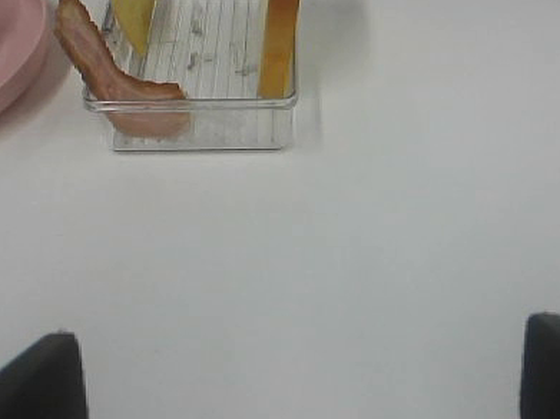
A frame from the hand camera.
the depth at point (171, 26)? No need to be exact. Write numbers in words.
Fifty-six centimetres.
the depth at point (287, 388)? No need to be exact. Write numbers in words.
Thirty-seven centimetres.
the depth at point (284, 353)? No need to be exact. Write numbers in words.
Thirty-eight centimetres.
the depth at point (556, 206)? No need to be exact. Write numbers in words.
Forty-four centimetres.
